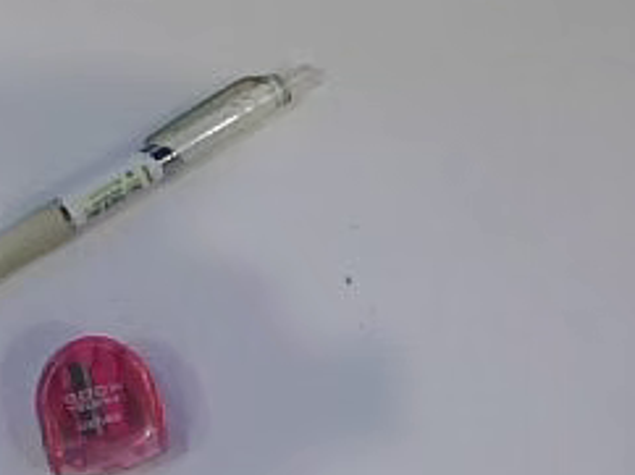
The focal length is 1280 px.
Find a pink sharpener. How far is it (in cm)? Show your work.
Position in the image: (103, 408)
Edges: (84, 336), (114, 474)
Size in pixels = √((114 - 84)² + (474 - 336)²) = 141 px
Actual size ≈ 4.2 cm
Distance from the camera = focal length · actual size / size in pixels = 1280 · 4.2 / 141 = 38.1 cm
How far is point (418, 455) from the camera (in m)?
0.390
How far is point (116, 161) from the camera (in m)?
0.423
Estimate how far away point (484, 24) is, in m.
0.433
